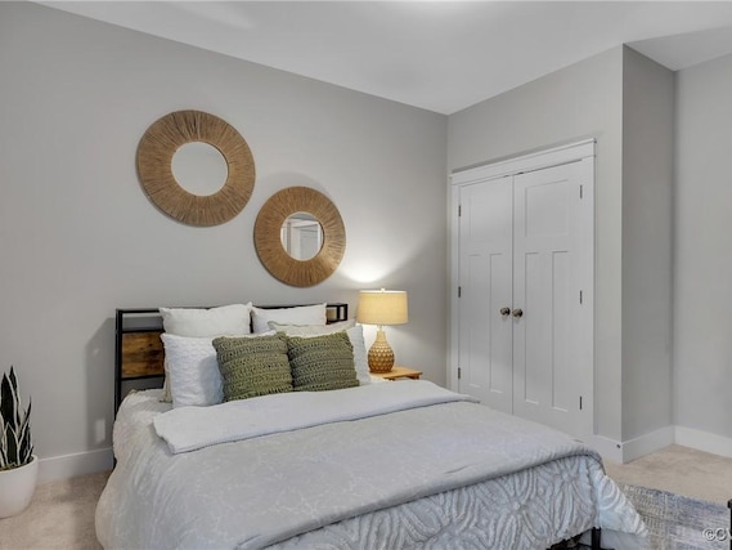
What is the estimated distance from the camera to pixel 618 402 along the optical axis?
10.4ft

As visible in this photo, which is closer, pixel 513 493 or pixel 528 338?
pixel 513 493

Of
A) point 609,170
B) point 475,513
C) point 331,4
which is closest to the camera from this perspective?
point 475,513

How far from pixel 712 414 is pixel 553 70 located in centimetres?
269

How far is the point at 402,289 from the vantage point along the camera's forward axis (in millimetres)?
4246

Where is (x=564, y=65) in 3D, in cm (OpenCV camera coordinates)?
(143, -151, 347)

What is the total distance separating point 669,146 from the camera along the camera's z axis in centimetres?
354

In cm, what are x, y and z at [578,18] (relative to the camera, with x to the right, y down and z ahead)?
(125, -151, 284)

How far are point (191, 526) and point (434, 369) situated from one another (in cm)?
326

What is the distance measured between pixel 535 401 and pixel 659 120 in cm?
225

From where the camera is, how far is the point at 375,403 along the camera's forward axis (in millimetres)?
2256

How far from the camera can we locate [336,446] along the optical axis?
5.85 feet

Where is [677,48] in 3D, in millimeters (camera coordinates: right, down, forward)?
(2088, -1518, 3219)

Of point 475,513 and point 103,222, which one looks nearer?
point 475,513

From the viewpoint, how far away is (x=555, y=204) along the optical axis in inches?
142

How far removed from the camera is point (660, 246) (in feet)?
11.3

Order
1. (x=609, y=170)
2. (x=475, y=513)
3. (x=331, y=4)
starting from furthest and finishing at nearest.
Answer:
(x=609, y=170) > (x=331, y=4) > (x=475, y=513)

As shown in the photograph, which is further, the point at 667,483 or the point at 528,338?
the point at 528,338

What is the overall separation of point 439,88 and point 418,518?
3.32 meters

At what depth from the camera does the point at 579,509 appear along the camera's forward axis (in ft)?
6.07

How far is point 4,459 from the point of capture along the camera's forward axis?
2.40 meters

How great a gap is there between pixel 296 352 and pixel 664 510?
2059mm

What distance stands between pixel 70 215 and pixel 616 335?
350 cm
